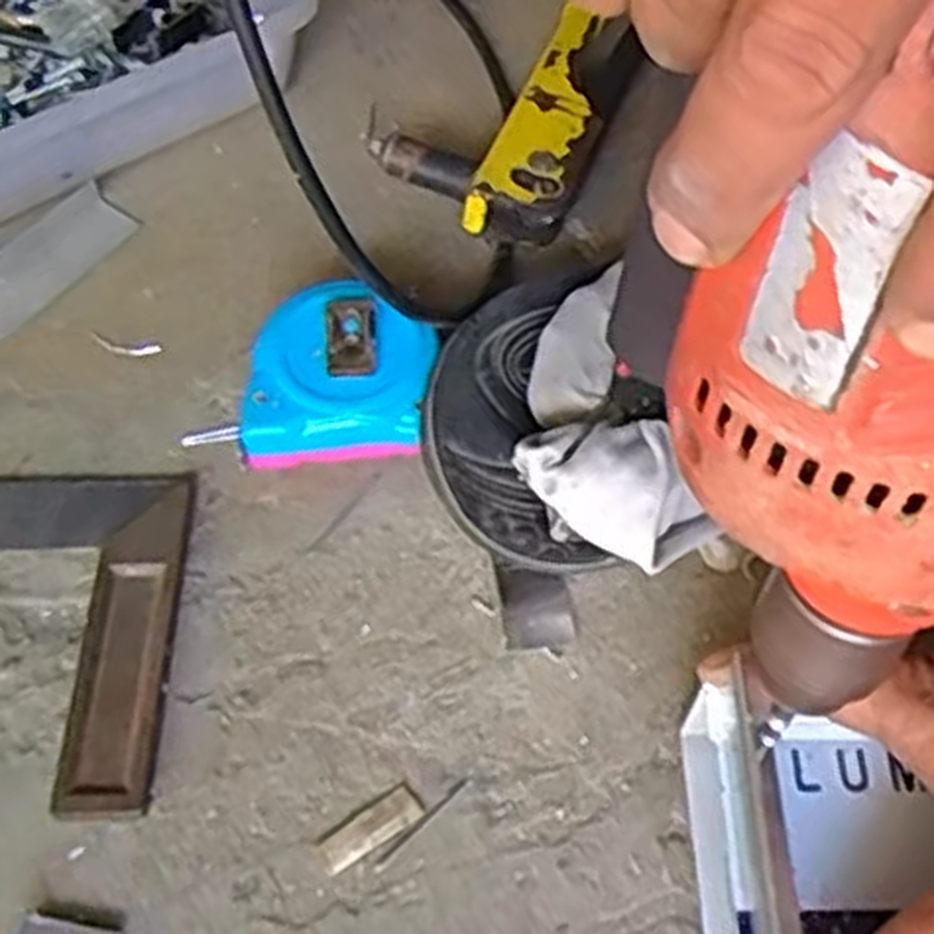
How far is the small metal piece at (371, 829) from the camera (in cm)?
35.8
